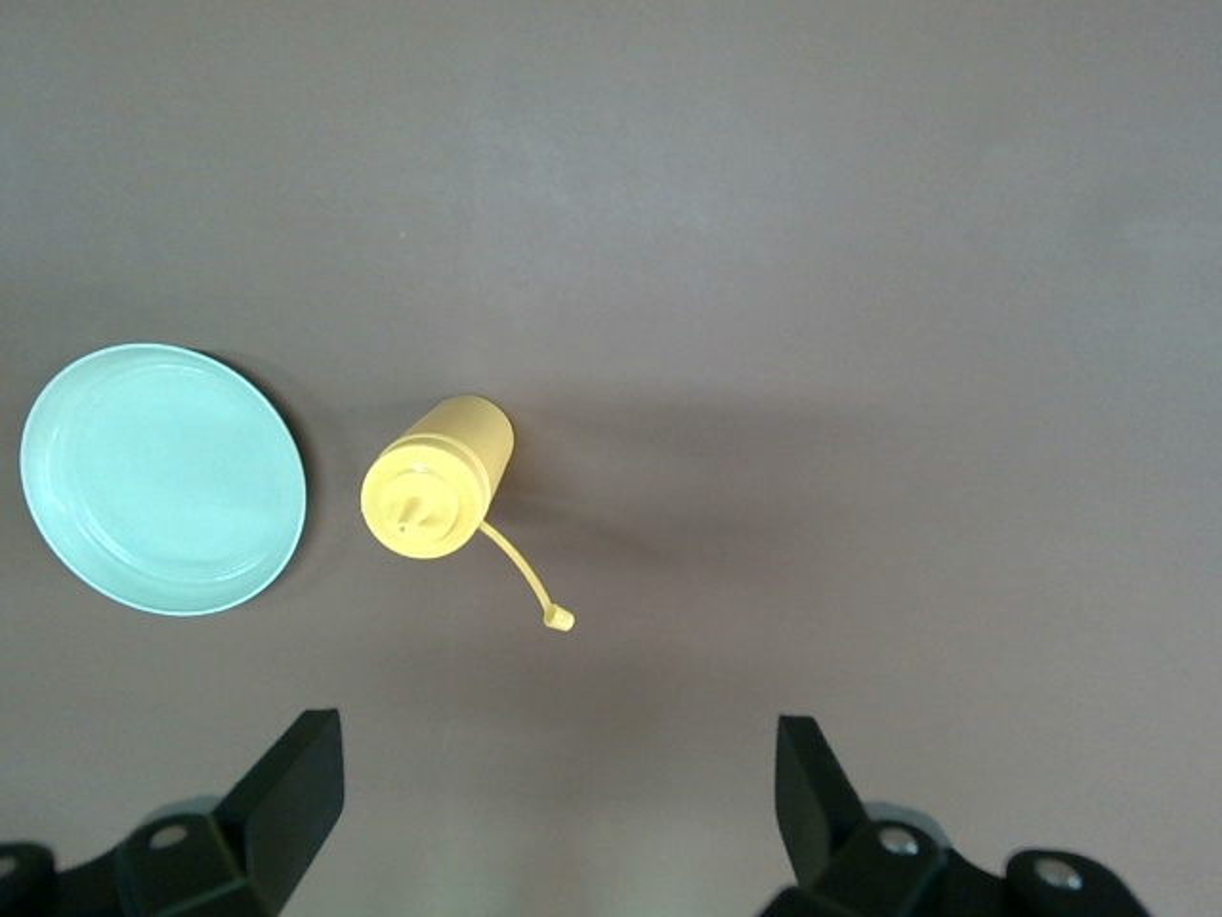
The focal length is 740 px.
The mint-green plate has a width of 7.7 inches.
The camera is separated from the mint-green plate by 21.1 inches.
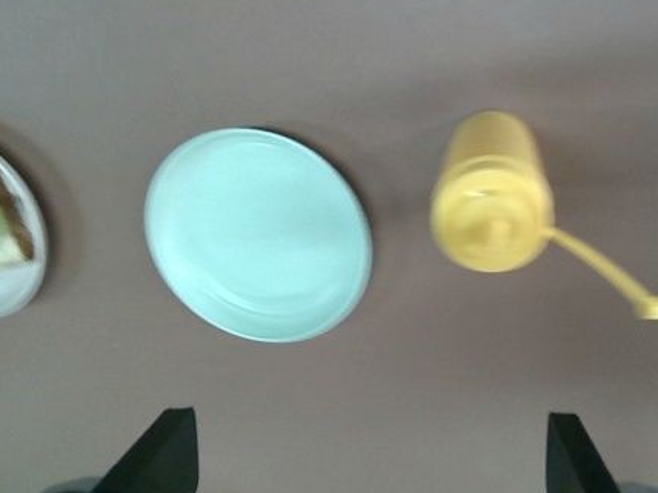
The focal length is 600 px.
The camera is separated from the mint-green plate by 20.9 inches.
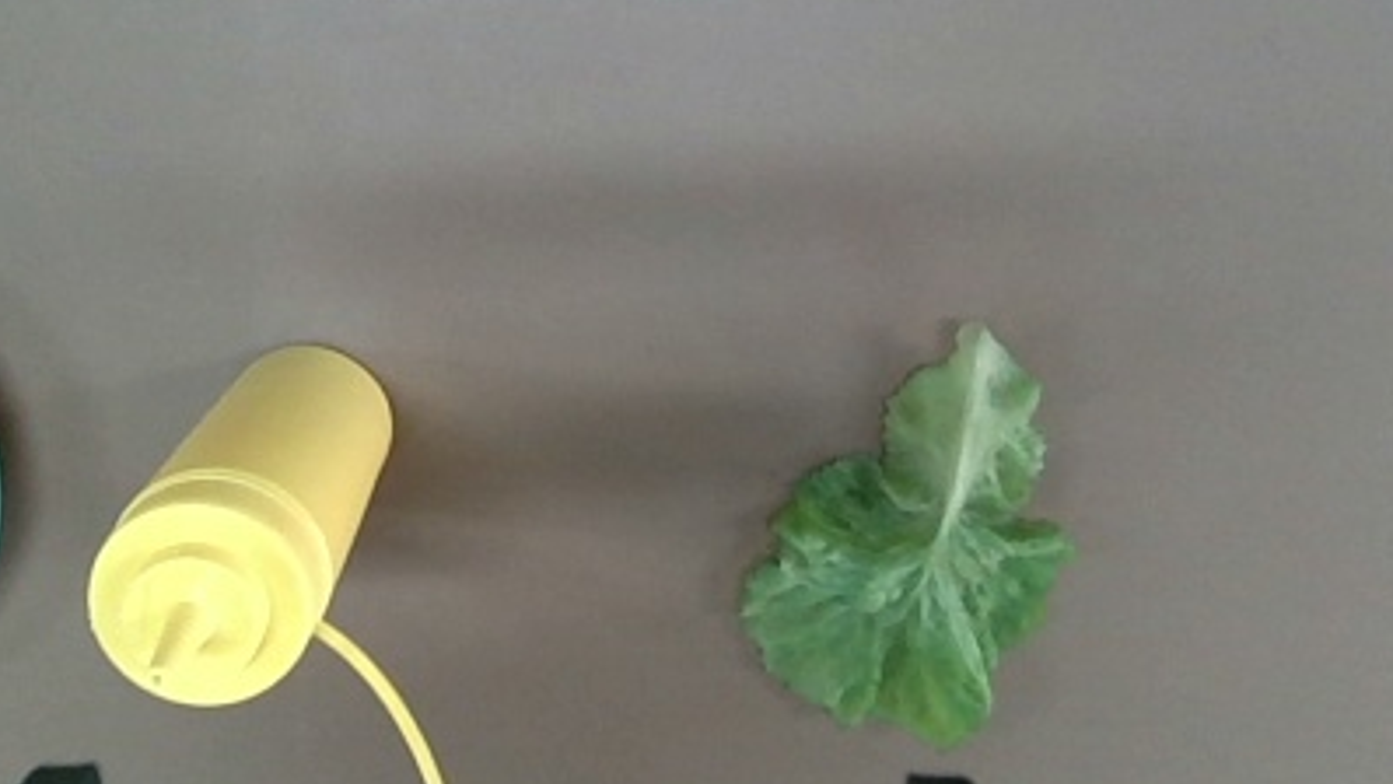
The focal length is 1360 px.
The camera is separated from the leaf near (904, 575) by 20.6 inches.
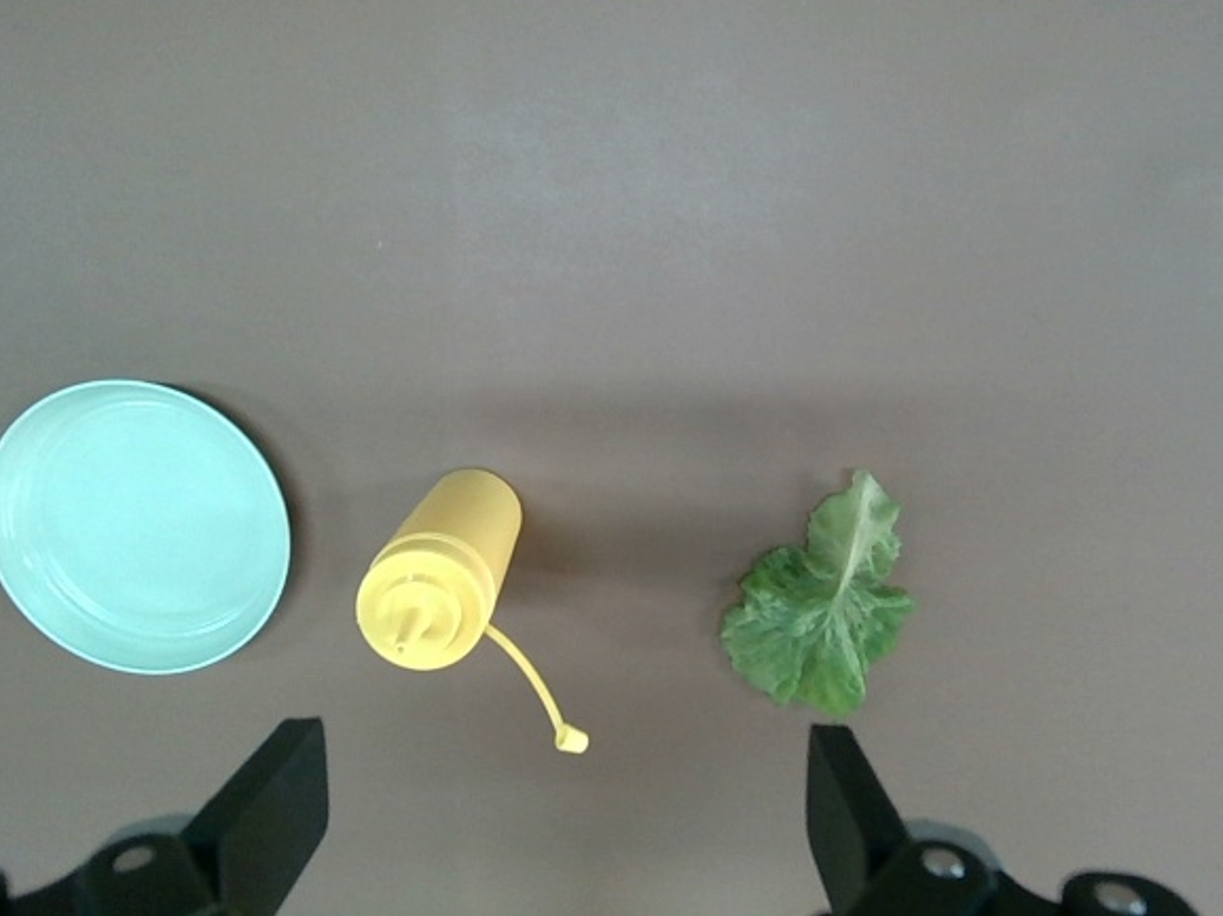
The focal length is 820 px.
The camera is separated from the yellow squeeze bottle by 15.0 inches.
